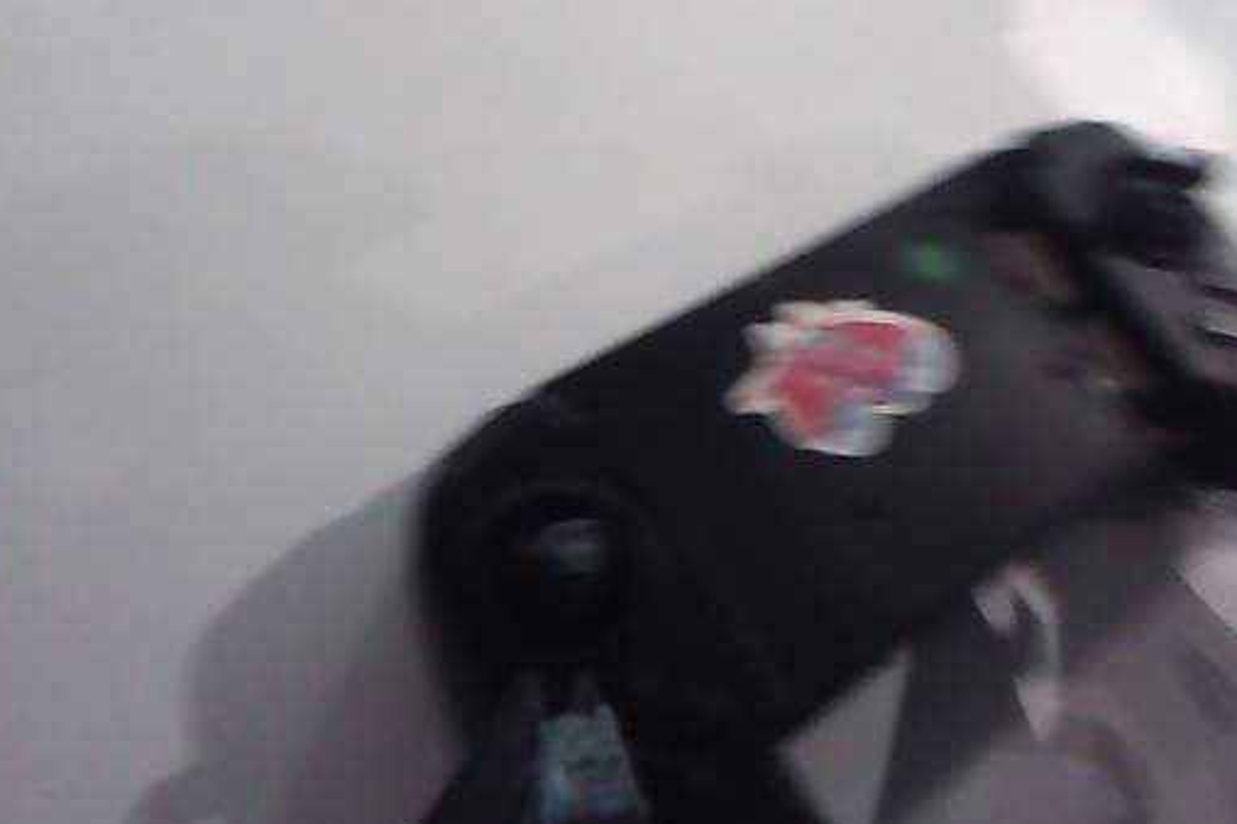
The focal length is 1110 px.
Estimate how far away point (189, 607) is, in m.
0.21
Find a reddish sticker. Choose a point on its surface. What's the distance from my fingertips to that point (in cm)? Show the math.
Where the fingertips would meet: at (550, 718), depth: about 9.5 cm
Reddish sticker: at (842, 367), depth: about 24.1 cm
Forward = object depth - fingertip depth = 24.1 - 9.5 = 14.6 cm
Right of the fingertips: about 4.9 cm
Down from the fingertips: about -1.7 cm
Distance = sqrt(forward^2 + right^2 + down^2) = sqrt(14.6^2 + 4.9^2 + (-1.7)^2) = 15.5 cm
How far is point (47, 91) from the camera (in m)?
0.24
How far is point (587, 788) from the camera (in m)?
0.08
